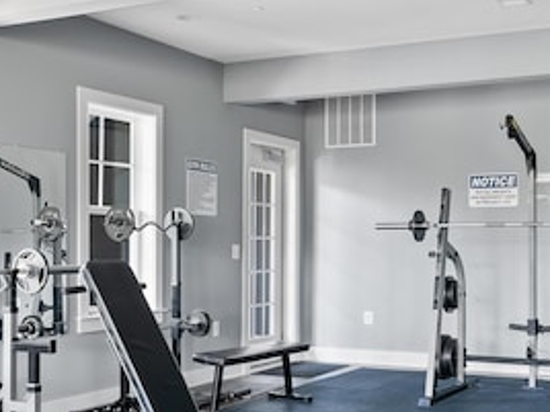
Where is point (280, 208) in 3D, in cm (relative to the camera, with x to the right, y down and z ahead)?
(5, 2, 809)

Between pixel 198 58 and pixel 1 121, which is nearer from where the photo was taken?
pixel 1 121

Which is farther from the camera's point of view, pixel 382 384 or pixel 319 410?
pixel 382 384

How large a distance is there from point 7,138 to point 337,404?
9.06ft

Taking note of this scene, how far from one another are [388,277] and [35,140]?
3.68 meters

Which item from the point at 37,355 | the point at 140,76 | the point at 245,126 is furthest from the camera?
the point at 245,126

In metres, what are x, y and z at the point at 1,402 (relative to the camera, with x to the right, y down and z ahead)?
(-1.38, 1.00, 4.38)

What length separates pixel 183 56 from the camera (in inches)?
265

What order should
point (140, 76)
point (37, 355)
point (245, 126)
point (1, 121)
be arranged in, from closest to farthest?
1. point (37, 355)
2. point (1, 121)
3. point (140, 76)
4. point (245, 126)

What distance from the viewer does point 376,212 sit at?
25.8 ft

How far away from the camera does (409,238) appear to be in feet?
25.3

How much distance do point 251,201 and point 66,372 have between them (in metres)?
2.68

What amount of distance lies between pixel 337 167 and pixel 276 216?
73cm

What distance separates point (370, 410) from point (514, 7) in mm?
2739

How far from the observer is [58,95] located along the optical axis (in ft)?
17.9

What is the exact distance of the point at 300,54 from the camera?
6.90 meters

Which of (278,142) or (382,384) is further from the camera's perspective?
(278,142)

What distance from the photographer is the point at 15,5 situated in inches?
177

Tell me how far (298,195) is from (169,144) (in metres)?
1.92

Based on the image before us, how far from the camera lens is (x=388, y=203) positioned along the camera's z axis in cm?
782

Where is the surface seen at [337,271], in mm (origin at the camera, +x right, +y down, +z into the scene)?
(585, 615, 8059)

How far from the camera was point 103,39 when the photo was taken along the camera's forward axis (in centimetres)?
587

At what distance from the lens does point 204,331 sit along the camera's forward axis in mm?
5433
